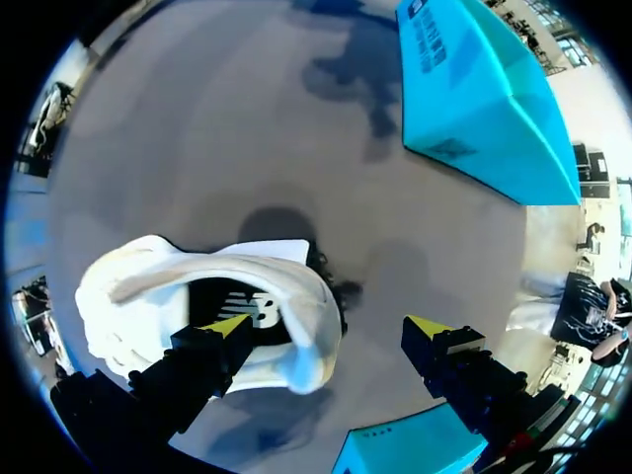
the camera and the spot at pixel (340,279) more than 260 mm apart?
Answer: no
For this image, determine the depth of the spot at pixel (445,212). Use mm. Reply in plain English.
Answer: From the viewpoint of this photo, the spot at pixel (445,212) is 225 mm away.
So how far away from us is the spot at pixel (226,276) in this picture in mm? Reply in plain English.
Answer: The range from the camera to the spot at pixel (226,276) is 100 mm.
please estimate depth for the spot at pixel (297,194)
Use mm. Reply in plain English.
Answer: The z-distance from the camera to the spot at pixel (297,194) is 187 mm.
